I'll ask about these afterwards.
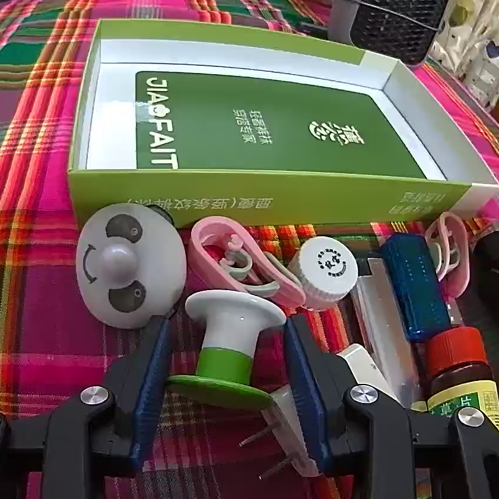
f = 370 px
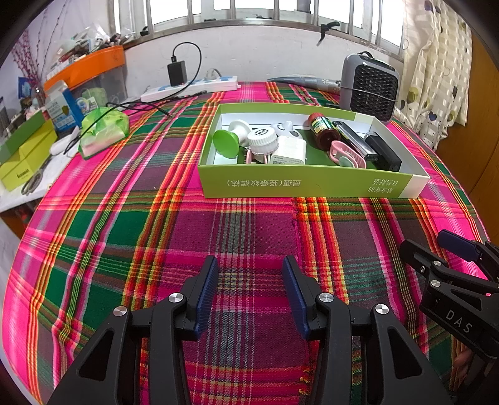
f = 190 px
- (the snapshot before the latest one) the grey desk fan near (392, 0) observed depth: 0.259 m
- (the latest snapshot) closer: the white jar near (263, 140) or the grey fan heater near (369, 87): The white jar
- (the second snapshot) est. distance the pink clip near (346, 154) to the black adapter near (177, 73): 0.434 m
